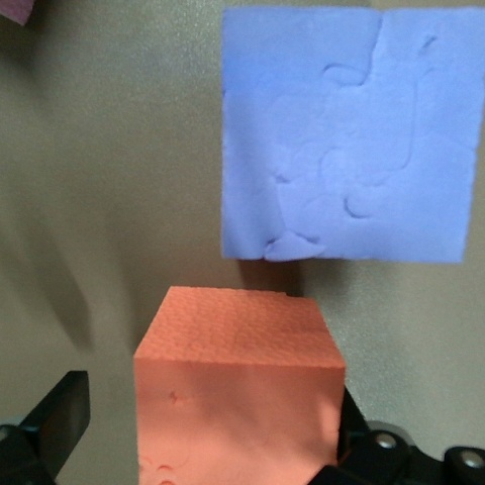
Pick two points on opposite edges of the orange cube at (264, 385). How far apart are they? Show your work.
Actual size ≈ 5.8 cm
Endpoints: (135, 385), (344, 385)
Size in pixels = 344 − 135 = 209 px
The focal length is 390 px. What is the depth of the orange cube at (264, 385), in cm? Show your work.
Depth = focal length × actual size / size in pixels = 390 × 5.8 / 209 = 10.8 cm
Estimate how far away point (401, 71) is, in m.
0.09
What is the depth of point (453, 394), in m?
0.17
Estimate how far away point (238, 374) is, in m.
0.11
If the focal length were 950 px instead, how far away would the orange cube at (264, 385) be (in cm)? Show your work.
Depth = focal length × actual size / size in pixels = 950 × 5.8 / 209 = 26.4 cm
